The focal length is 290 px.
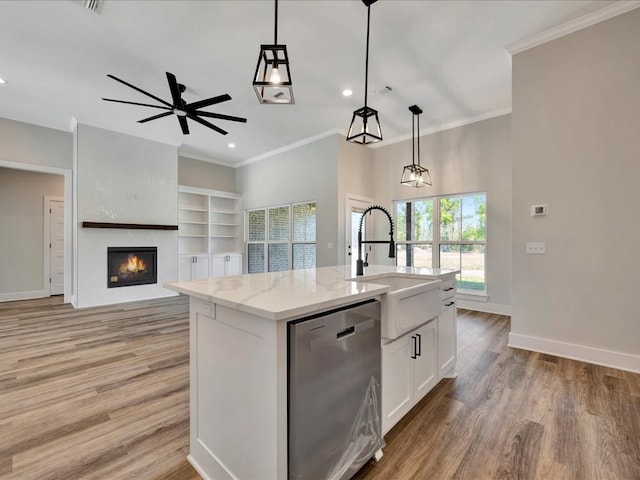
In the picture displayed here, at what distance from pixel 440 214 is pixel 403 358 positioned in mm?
4014

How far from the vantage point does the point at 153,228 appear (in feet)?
18.6

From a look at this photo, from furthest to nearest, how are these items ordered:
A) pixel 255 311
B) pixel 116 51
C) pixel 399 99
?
1. pixel 399 99
2. pixel 116 51
3. pixel 255 311

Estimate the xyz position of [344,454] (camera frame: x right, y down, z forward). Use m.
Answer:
(0.11, 0.97, 1.31)

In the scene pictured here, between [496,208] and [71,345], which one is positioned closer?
[71,345]

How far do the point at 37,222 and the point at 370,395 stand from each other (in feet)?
24.9

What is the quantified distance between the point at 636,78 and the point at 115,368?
5.27m

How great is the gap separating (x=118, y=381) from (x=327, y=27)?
3635mm

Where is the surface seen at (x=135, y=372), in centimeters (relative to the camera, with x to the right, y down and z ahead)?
(-161, 116, 254)

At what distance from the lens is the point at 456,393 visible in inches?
86.6

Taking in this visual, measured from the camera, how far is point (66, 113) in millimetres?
4648

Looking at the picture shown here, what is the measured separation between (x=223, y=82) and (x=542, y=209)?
3990 millimetres

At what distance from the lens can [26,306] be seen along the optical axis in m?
5.08

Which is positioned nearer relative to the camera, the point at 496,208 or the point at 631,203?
the point at 631,203

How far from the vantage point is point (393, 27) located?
274 cm

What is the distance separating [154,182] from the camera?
19.0 feet

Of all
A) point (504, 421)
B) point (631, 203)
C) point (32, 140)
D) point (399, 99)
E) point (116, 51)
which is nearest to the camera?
point (504, 421)

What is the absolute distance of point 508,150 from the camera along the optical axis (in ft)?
14.6

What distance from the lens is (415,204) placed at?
556 centimetres

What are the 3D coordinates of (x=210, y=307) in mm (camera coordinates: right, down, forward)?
(-511, 315, 1356)

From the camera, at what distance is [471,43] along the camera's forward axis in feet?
9.81

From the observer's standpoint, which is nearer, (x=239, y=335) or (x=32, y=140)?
(x=239, y=335)

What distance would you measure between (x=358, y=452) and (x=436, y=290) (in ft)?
3.83
